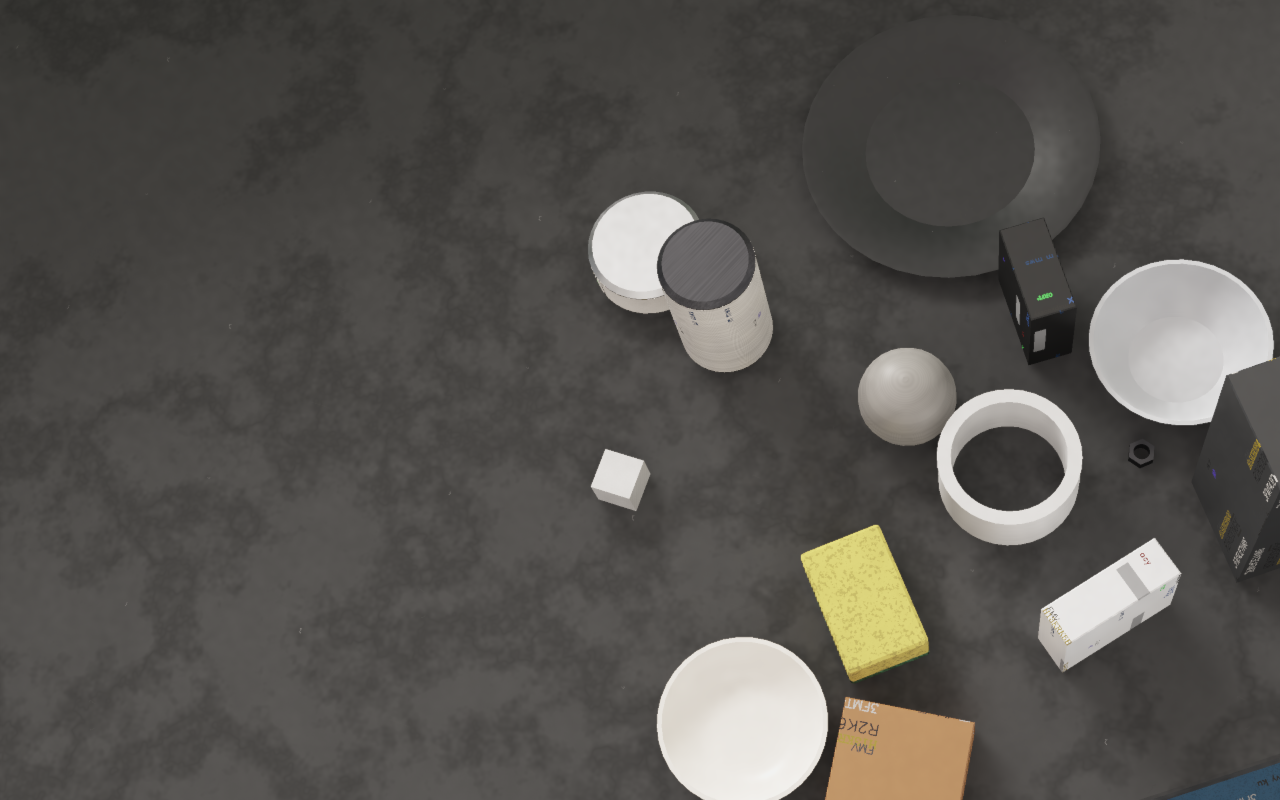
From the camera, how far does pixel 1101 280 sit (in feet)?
4.398

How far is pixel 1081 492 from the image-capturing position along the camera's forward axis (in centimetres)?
129.0

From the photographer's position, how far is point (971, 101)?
140.2 centimetres

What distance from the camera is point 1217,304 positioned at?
4.276 ft

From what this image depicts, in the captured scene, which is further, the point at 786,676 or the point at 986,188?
the point at 986,188

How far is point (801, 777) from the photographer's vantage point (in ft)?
4.031

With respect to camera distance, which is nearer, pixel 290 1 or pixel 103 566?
pixel 103 566

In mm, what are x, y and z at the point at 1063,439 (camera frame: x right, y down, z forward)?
(279, 26, 1261)

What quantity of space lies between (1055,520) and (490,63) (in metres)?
0.564

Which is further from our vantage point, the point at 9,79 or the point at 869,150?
the point at 9,79

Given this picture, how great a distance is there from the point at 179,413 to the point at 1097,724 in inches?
27.36

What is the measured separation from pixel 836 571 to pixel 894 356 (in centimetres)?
15.0

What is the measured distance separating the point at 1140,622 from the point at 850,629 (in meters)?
0.190

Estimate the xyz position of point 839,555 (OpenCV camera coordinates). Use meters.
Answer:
(0.132, 0.103, 1.265)

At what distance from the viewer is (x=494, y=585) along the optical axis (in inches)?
52.60

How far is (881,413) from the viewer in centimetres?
127.5

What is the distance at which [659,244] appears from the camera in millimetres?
1368
